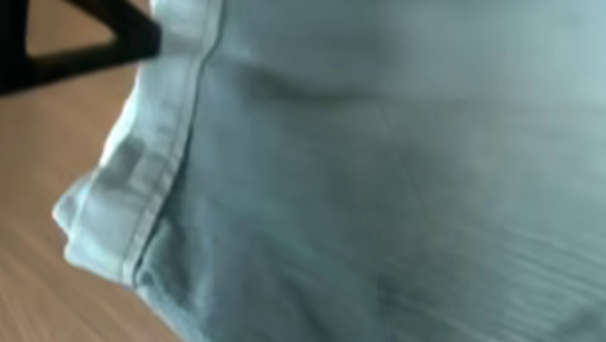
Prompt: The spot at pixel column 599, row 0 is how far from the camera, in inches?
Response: I'd estimate 9.2 in.

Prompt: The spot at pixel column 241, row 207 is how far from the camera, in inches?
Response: I'd estimate 13.2 in.

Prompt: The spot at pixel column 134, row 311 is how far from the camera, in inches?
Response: I'd estimate 15.0 in.

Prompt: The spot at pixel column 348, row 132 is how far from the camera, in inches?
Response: I'd estimate 11.9 in.

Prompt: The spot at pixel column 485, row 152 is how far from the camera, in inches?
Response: I'd estimate 9.9 in.

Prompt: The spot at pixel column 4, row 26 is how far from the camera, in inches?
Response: I'd estimate 8.4 in.

